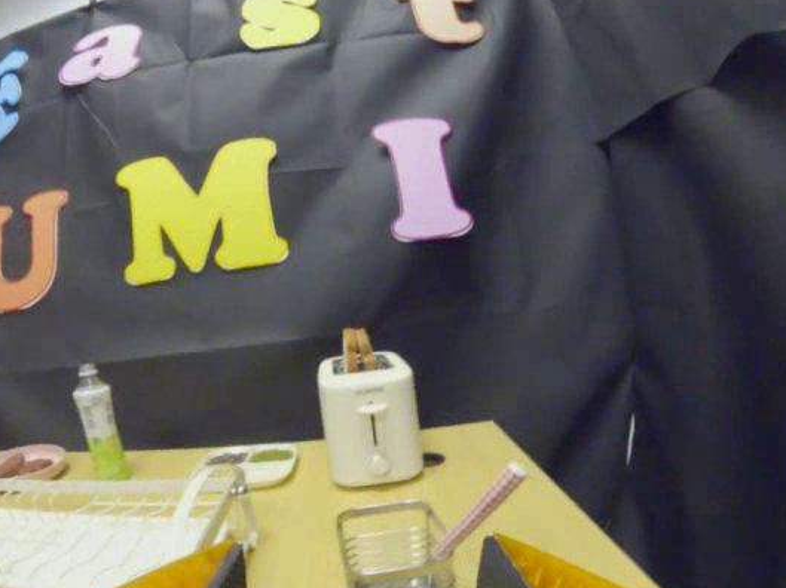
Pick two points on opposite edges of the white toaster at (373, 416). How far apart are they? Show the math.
Real size ≈ 12.4 cm
Opposite edges: (321, 422), (418, 411)
Size in the image = sqrt((418 - 321)^2 + (422 - 411)^2) = 98 px
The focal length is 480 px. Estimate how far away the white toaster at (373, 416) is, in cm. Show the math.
Distance from the camera = focal length * real size / size in the image = 480 * 12.4 / 98 = 60.7 cm
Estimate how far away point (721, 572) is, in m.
0.547
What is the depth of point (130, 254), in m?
0.841
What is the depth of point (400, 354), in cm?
88.6
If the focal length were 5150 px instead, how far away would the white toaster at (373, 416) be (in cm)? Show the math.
Distance from the camera = focal length * real size / size in the image = 5150 * 12.4 / 98 = 651.6 cm
